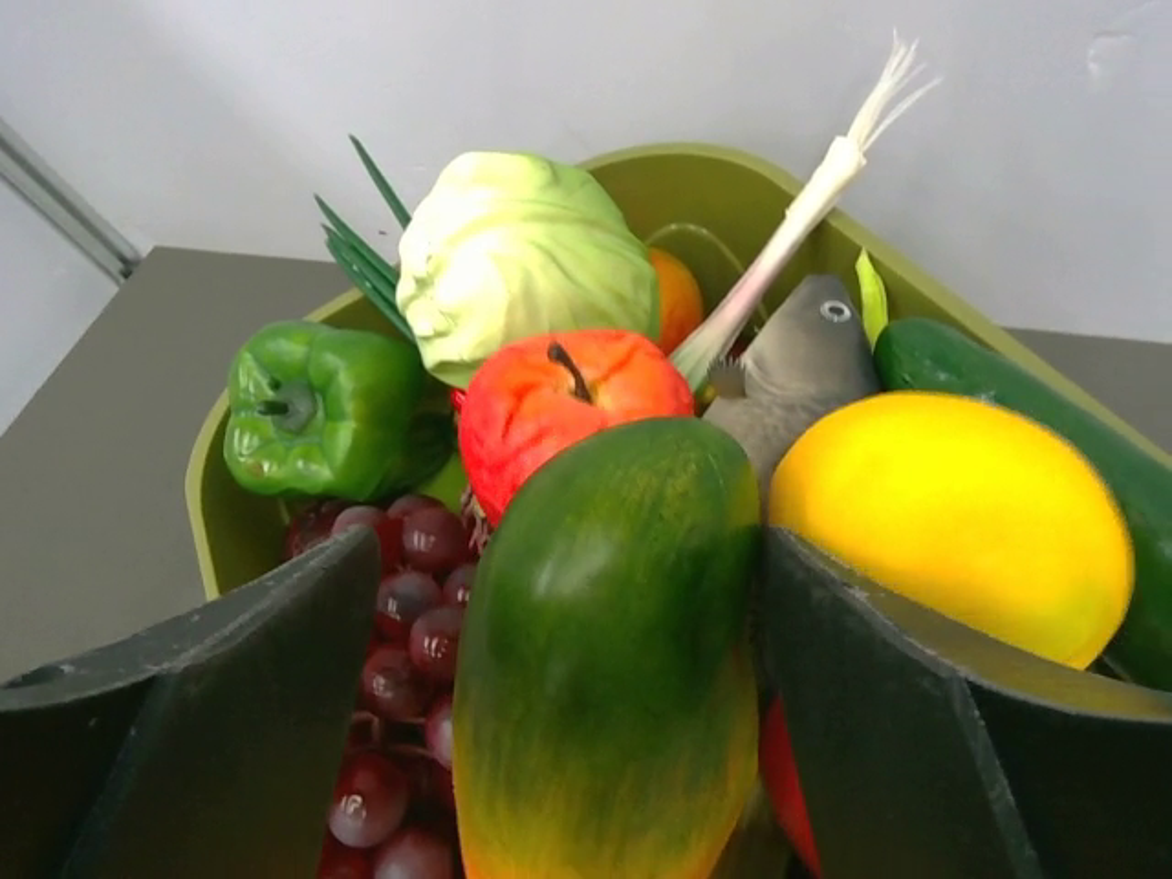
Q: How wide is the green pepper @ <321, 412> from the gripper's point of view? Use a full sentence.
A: The green pepper @ <321, 412> is approximately 8.4 cm in width.
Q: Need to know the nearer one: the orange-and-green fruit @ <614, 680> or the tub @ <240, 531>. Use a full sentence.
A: Weighing the orange-and-green fruit @ <614, 680> against the tub @ <240, 531> for camera distance, the nearer is the orange-and-green fruit.
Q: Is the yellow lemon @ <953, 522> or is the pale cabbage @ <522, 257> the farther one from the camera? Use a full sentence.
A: From the camera's viewpoint, the farther of the yellow lemon @ <953, 522> and the pale cabbage @ <522, 257> is the pale cabbage.
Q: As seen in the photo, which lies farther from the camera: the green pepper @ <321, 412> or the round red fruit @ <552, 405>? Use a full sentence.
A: Depth comparison of the green pepper @ <321, 412> and the round red fruit @ <552, 405>: the farther is the green pepper.
